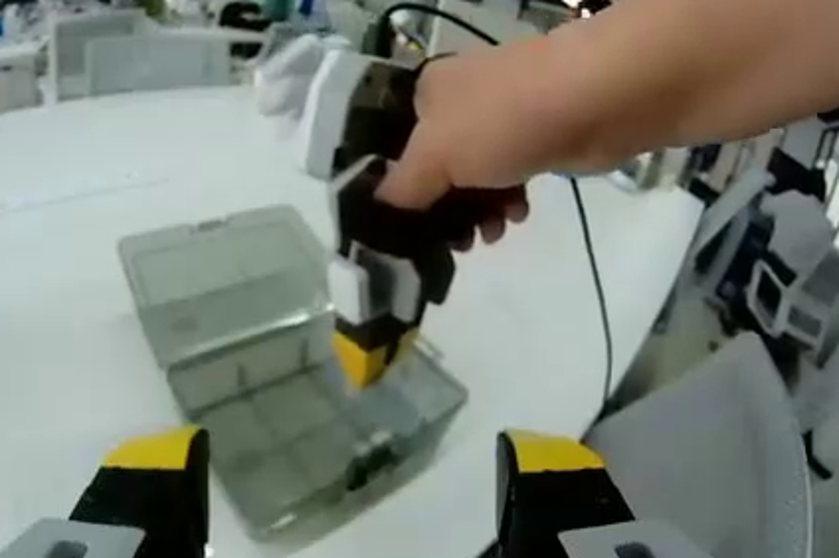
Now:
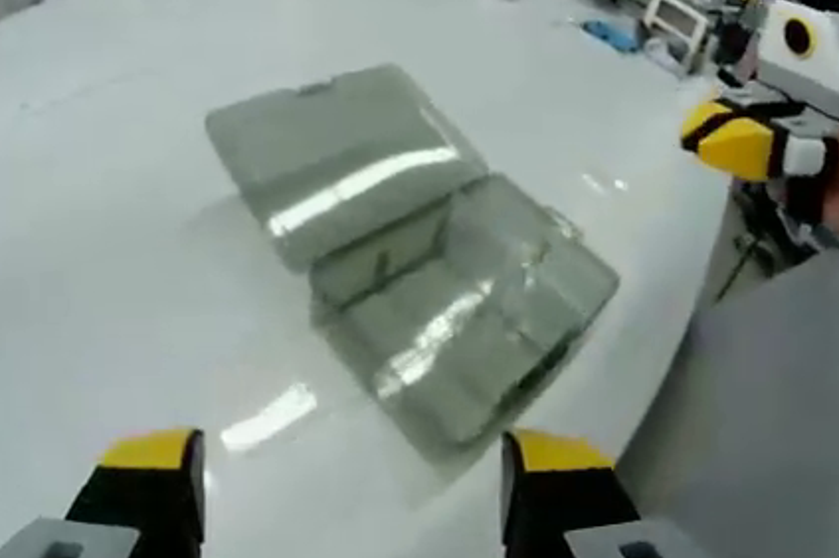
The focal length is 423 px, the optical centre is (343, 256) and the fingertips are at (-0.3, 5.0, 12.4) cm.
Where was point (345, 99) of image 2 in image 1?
[235, 235]
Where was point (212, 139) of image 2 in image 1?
[122, 260]
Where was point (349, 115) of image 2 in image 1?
[236, 248]
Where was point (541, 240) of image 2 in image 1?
[400, 360]
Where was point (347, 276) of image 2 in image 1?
[207, 381]
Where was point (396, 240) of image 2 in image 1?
[254, 354]
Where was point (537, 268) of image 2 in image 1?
[394, 384]
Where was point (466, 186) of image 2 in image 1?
[328, 312]
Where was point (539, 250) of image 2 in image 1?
[397, 369]
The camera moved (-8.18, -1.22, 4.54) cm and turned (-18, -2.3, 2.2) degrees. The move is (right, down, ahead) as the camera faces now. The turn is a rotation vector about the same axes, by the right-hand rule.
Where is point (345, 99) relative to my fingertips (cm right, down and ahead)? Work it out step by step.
Match in image 1: (235, 235)
Lens distortion: small
Corrected for the turn = (235, 235) rotated by (18, 2.3, -2.2) degrees = (243, 100)
Shift in x = 243 - 345 = -102 px
Pixels from centre = 243 - 343 = -100 px
Depth = (focal length * move right - pixels from centre * move ahead) / shift = (423 * (-8.18) - (-100) * 4.54) / (-102) = (-3460.14 - (-454)) / (-102) = -3006.14 / (-102) = 29.5 cm
Right of the camera ~ 0.1 cm
Down from the camera ~ -11.5 cm
Offset = (right, down, depth) - fingertips = (0.1, -11.5, 29.5) - (-0.3, 5.0, 12.4) = (0.4, -16.5, 17.1) cm
Is that point where the fingertips would close? no
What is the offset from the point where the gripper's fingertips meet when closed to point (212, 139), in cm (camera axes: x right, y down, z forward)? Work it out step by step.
Match in image 1: (122, 260)
Lens distortion: too large to triangulate
Depth by eye ~ 23.9 cm
Right of the camera ~ -7.9 cm
Down from the camera ~ -7.1 cm
Offset = (right, down, depth) - fingertips = (-7.9, -7.1, 23.9) - (-0.3, 5.0, 12.4) = (-7.6, -12.1, 11.5) cm
Is that point where the fingertips would close? no
